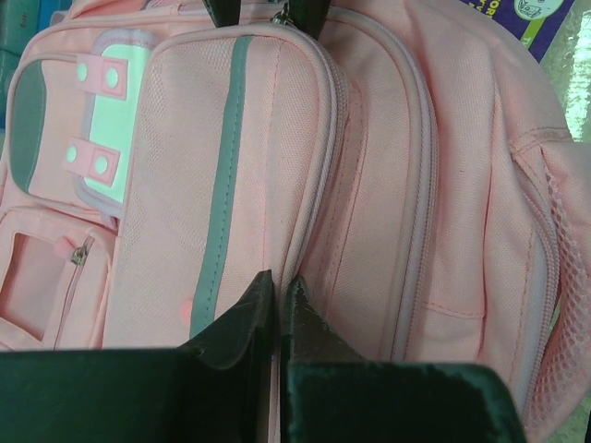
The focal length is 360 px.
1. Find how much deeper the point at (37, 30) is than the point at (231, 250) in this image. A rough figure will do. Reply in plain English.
The depth of the point at (37, 30) exceeds that of the point at (231, 250) by 233mm.
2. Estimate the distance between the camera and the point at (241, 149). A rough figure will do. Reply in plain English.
The estimated depth of the point at (241, 149) from the camera is 152mm.
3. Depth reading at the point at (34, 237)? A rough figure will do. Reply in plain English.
Looking through the camera, the point at (34, 237) is about 289mm away.
